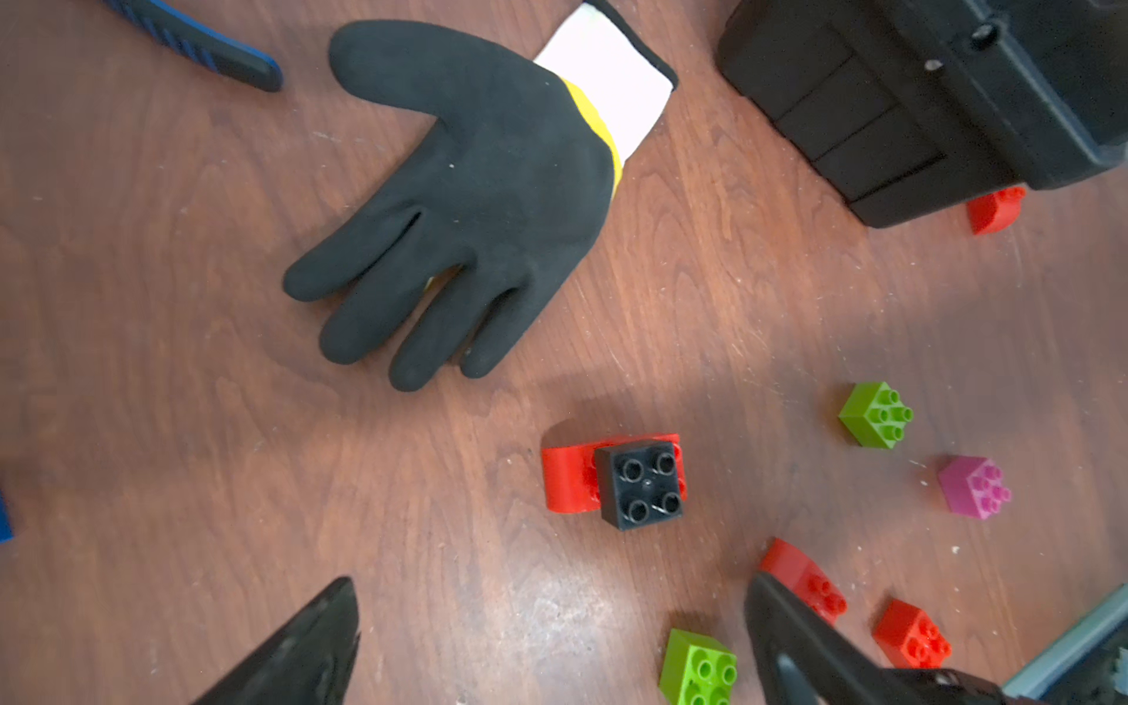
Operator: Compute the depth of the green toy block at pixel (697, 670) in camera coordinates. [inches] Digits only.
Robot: 8.5
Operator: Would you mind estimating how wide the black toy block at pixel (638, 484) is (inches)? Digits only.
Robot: 1.4
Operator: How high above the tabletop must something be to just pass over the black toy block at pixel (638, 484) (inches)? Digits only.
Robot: 2.4
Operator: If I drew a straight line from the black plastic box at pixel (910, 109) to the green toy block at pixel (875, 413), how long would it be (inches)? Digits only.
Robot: 6.9
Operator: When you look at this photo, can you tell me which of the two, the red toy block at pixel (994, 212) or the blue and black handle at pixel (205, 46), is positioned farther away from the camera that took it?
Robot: red toy block
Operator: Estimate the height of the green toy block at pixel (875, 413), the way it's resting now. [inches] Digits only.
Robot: 0.9
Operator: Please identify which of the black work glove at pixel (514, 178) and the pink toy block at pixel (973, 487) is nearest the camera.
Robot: black work glove
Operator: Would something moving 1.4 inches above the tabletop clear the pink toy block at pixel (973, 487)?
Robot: yes
